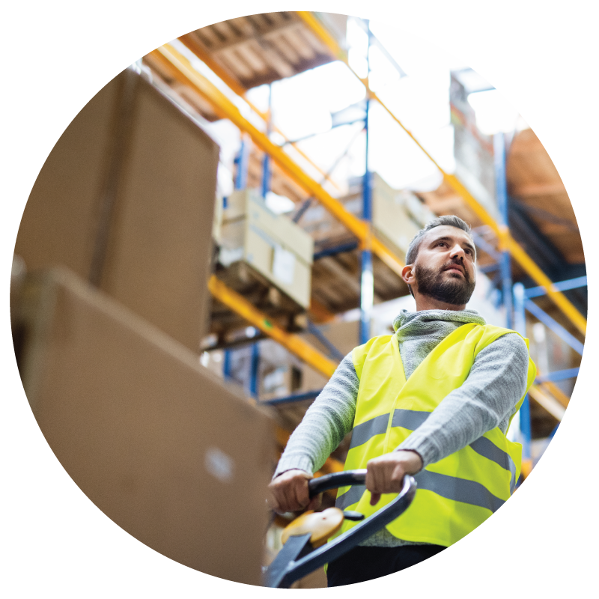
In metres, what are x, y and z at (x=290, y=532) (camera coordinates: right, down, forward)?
(-0.01, 0.34, 1.05)

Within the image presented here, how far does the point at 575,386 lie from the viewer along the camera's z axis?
4.46 feet

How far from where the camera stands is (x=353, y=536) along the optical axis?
1.01 metres

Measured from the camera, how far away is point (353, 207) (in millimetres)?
5625

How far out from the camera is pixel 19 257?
985mm

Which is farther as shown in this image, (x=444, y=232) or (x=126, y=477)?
(x=444, y=232)

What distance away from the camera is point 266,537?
108cm

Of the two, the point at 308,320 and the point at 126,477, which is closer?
the point at 126,477

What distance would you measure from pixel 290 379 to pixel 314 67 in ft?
7.17

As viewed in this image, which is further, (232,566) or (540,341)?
(540,341)

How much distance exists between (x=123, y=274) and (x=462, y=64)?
1.00 metres

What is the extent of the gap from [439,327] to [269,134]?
524cm

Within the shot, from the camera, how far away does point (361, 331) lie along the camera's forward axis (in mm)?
3967

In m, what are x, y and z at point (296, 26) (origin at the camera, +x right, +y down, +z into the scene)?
(-0.02, -1.68, 4.43)

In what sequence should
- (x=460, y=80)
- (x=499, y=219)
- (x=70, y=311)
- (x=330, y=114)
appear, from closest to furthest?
(x=70, y=311) < (x=460, y=80) < (x=330, y=114) < (x=499, y=219)

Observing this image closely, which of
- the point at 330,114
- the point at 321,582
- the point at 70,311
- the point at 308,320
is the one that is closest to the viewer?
the point at 70,311

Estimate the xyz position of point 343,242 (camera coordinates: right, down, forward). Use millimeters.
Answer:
(335, -432, 5500)

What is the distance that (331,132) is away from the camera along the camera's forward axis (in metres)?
3.82

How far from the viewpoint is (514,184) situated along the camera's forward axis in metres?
6.51

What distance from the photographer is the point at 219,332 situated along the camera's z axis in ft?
18.2

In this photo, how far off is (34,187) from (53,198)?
0.14 feet

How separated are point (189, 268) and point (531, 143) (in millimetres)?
1336

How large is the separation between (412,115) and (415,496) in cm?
286
